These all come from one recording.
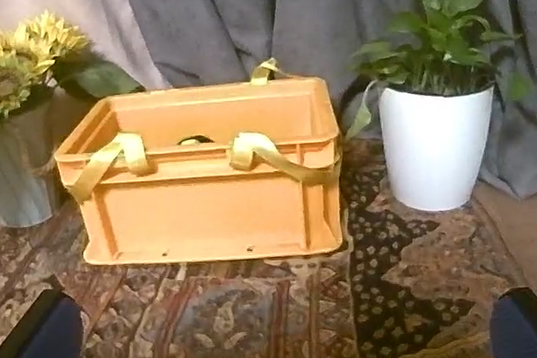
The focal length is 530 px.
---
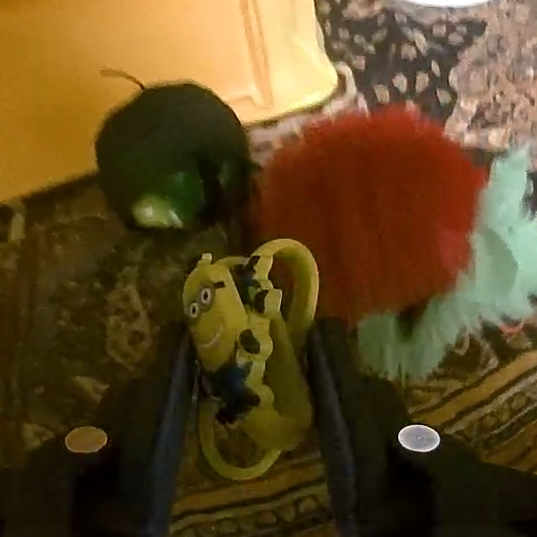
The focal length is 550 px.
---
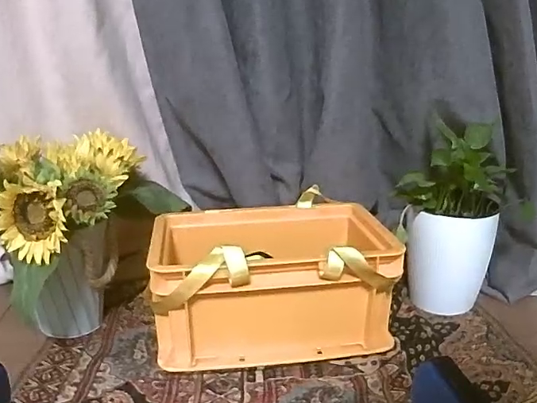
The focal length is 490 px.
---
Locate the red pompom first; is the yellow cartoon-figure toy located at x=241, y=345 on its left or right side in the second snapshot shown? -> left
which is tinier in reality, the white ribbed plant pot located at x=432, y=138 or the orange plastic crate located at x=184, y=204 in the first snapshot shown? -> white ribbed plant pot
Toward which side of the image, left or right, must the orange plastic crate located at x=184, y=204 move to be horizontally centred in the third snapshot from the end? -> right
